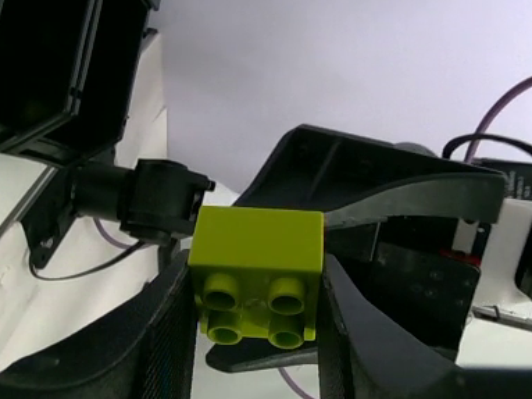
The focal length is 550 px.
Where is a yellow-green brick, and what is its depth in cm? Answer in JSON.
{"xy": [256, 257], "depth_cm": 12.2}
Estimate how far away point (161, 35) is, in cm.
78.8
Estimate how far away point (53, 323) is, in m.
0.651
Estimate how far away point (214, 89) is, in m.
0.839
